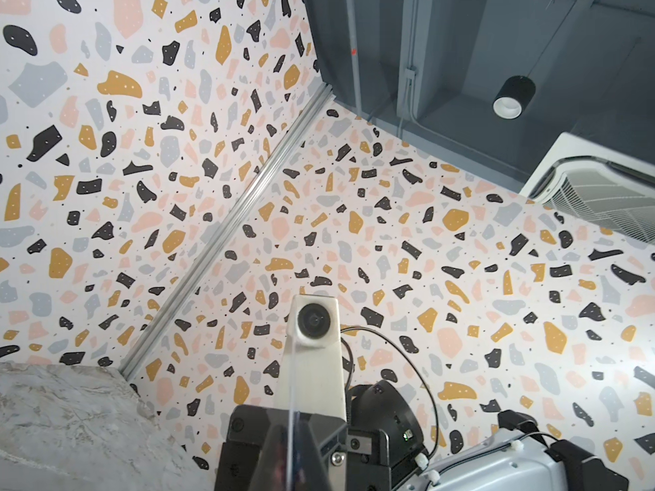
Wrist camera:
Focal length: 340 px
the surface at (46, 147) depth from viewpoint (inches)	17.9
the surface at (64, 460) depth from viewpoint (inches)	17.6
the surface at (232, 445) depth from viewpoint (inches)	8.0
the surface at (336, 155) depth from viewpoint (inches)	38.3
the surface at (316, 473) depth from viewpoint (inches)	2.9
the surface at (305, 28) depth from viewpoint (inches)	32.4
